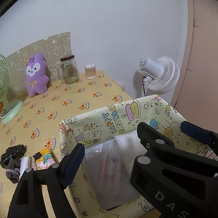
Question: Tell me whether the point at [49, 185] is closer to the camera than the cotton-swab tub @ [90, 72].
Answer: yes

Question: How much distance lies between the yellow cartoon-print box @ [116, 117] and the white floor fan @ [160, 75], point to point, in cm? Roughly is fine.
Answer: 57 cm

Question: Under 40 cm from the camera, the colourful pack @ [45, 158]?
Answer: yes

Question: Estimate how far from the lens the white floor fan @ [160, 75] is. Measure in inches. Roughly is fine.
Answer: 23 in

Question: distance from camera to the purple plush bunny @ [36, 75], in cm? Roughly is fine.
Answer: 40 cm

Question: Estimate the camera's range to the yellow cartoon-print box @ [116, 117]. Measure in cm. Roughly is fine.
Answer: 18 cm

